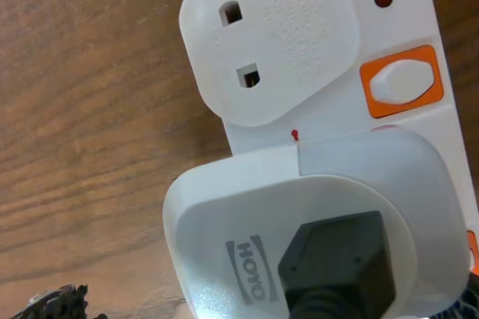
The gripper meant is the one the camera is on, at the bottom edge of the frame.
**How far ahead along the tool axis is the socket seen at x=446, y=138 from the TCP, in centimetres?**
2.0 cm

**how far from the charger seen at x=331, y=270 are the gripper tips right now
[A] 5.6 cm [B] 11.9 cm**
[A]

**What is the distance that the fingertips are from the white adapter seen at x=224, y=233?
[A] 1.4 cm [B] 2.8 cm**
[B]

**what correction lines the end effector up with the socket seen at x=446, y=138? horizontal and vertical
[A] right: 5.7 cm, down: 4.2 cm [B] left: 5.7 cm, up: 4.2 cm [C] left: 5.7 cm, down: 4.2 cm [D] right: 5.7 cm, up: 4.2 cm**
[D]

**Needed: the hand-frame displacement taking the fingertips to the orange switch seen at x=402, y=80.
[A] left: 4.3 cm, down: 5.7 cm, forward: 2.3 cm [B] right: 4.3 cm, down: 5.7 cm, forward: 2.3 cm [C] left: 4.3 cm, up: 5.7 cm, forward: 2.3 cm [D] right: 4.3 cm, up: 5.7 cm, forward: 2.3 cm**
[D]

